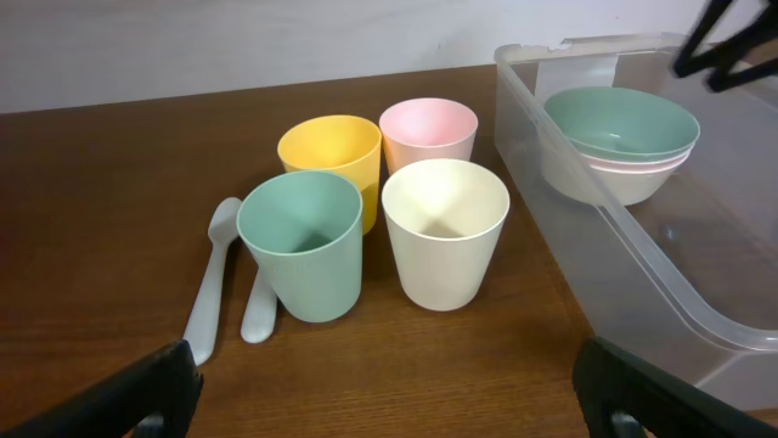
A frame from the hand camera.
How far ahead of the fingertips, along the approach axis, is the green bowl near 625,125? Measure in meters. About 0.31m, forward only.
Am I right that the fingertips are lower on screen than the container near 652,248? Yes.
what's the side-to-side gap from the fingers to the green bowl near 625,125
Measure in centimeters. About 22cm right.
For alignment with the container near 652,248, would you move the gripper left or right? Right, as far as I can tell.
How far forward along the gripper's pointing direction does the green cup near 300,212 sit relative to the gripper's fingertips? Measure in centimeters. Around 18cm to go.
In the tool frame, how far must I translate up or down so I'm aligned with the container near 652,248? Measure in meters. Go 0.02m down.
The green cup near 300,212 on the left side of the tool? Yes
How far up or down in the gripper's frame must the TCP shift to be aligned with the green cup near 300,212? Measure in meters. The gripper should go 0.05m down.
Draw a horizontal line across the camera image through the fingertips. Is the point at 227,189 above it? Yes.
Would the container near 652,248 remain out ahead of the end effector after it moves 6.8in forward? No
